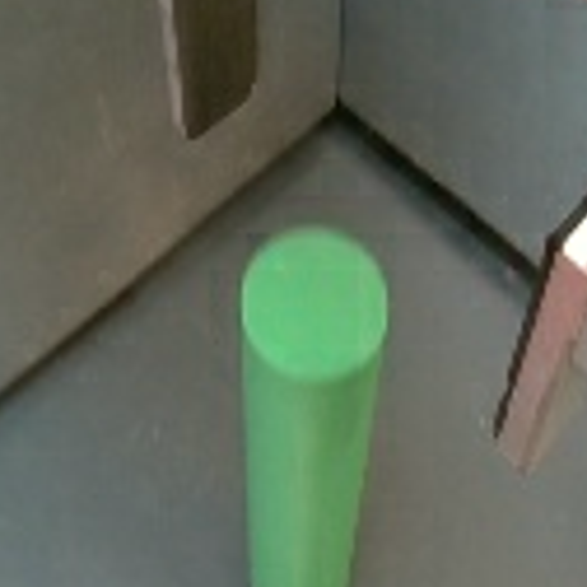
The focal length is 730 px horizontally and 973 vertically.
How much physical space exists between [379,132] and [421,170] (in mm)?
25

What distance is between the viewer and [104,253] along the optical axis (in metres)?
0.28

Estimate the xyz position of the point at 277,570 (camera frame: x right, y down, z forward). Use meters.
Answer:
(-0.004, 0.058, 0.200)

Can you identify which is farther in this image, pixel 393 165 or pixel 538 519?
pixel 393 165

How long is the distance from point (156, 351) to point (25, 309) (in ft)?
0.16

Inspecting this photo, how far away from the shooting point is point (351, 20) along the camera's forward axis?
34.0 centimetres

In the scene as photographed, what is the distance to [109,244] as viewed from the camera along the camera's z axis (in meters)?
0.28

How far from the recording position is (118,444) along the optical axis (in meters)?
0.26

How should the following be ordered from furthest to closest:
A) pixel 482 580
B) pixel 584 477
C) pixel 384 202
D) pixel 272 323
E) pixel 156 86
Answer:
1. pixel 384 202
2. pixel 156 86
3. pixel 584 477
4. pixel 482 580
5. pixel 272 323

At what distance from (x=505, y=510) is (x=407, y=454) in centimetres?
3.7

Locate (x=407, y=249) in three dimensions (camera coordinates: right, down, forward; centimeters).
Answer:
(4.8, -1.4, 31.0)

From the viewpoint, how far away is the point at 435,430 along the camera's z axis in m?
0.26

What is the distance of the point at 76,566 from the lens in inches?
9.13

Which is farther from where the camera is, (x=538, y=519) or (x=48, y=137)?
(x=48, y=137)

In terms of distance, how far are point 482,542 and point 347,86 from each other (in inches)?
6.82

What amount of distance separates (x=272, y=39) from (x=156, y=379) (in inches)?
4.88

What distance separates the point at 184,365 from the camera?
275 millimetres

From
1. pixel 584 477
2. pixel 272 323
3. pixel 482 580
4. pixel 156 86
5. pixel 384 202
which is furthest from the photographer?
pixel 384 202

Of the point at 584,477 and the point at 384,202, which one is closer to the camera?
the point at 584,477

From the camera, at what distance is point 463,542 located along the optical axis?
240mm

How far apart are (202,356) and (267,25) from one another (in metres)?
0.11

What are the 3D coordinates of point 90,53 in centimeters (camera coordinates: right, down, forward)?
(-7.5, -6.6, 27.8)

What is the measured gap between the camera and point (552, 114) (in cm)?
29.5
